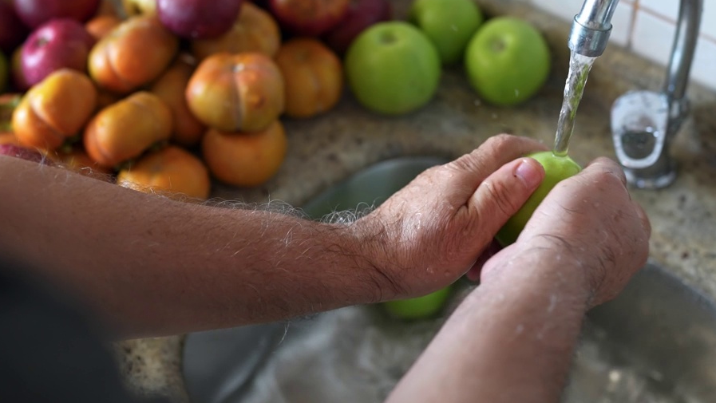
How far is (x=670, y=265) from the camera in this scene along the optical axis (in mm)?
955

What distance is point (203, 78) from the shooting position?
3.35ft

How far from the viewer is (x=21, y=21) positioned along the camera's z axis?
119 cm

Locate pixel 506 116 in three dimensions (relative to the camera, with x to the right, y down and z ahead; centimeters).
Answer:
(20, -11, 114)

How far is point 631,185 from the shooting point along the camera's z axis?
1.03m

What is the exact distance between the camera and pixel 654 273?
3.20ft

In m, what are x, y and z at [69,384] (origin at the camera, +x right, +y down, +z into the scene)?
(-0.15, 0.10, 0.48)

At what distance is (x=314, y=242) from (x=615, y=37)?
0.52 metres

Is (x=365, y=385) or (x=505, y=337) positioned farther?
(x=365, y=385)

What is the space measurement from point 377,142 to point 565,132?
1.16 ft

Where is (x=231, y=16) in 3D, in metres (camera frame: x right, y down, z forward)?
(-0.16, -0.23, 1.06)

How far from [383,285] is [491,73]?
1.31 feet

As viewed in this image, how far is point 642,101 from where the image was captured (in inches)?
38.9

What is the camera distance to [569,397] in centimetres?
106

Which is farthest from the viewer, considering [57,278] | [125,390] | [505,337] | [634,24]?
[634,24]

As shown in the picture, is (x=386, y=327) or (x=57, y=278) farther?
(x=386, y=327)

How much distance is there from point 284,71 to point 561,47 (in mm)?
366

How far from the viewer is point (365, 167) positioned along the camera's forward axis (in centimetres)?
112

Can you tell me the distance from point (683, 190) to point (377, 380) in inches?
17.4

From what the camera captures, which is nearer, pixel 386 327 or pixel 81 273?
pixel 81 273

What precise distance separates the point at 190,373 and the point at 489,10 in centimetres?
62

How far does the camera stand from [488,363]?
1.94 ft

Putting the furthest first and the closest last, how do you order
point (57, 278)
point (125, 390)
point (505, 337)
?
1. point (57, 278)
2. point (505, 337)
3. point (125, 390)
